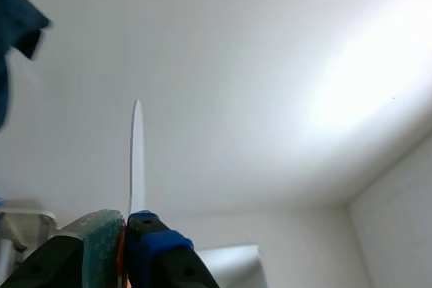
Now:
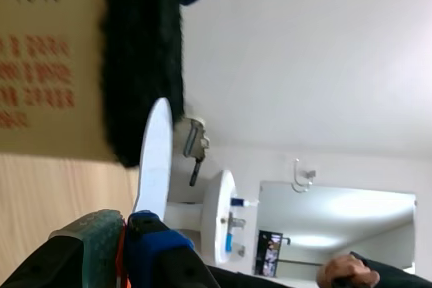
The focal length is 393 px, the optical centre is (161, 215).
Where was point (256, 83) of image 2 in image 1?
[94, 173]
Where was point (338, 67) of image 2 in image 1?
[162, 152]
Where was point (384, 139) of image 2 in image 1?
[219, 202]
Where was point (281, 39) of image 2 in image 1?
[106, 135]
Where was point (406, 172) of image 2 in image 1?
[244, 226]
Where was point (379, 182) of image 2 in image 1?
[225, 239]
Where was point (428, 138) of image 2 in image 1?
[252, 196]
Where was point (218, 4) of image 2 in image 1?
[38, 112]
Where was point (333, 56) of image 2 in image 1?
[155, 143]
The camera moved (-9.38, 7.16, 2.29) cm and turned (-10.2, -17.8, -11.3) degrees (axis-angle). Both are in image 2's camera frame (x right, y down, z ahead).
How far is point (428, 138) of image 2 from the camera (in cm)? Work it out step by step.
In image 1: (252, 196)
Lens distortion: too large to triangulate
Estimated depth ≈ 188.1 cm
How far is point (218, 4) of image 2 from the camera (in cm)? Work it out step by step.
In image 1: (38, 112)
Lens distortion: small
Corrected for the turn = (38, 112) rotated by (10.2, 17.8, 11.3) degrees = (189, 27)
Parallax in x = 189 - 218 = -29 px
Pixels from centre = 189 - 161 = 28 px
Depth = (focal length × move right - pixels from centre × move ahead) / parallax = (393 × (-9.38) - 28 × 2.29) / (-29) = (-3686.34 - 64.12) / (-29) = -3750.46 / (-29) = 129.3 cm
